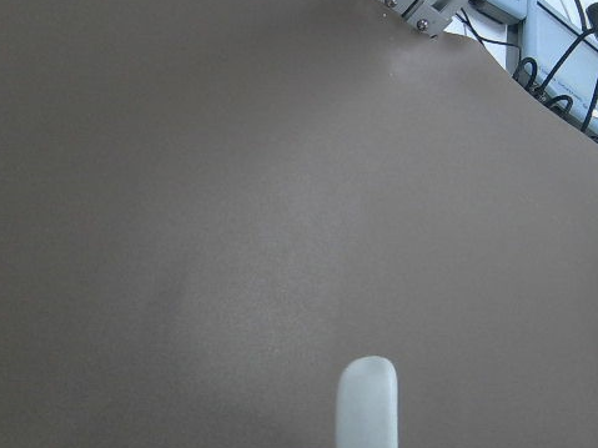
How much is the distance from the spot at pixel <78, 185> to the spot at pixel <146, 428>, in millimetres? About 107 mm
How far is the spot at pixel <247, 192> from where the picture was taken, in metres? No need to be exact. About 0.30 m
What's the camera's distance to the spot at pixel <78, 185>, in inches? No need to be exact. About 10 in
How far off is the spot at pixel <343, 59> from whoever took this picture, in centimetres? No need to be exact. About 40 cm
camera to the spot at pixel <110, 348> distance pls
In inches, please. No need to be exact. About 9 in
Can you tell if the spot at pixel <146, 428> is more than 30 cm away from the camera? Nope
